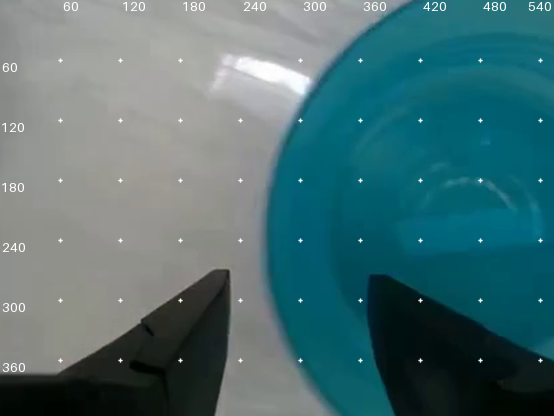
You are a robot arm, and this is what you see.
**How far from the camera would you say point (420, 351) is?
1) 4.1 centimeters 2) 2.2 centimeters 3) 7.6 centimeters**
3

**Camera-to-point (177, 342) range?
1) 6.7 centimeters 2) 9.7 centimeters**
1

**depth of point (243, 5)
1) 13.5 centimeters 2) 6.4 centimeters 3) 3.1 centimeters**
1

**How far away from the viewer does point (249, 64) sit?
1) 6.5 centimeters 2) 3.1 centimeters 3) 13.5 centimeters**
3

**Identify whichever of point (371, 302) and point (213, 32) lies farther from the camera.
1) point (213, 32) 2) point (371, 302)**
1

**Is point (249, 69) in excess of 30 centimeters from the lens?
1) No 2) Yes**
1

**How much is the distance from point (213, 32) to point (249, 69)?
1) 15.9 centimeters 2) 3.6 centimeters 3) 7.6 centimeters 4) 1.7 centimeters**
4

